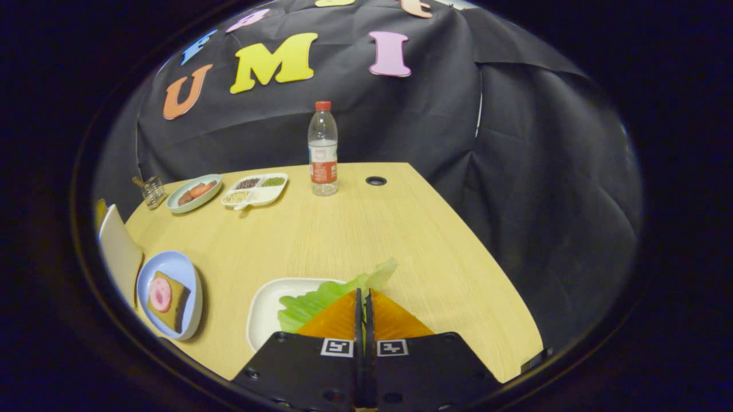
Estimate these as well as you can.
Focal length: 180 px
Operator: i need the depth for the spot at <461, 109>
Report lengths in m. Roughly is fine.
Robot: 0.61
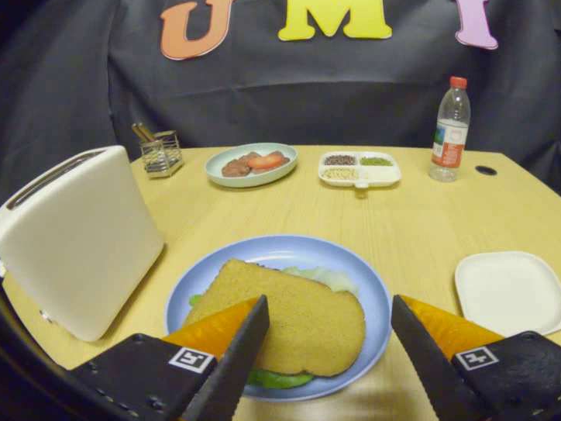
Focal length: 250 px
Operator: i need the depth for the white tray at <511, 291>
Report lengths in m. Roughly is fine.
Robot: 0.17
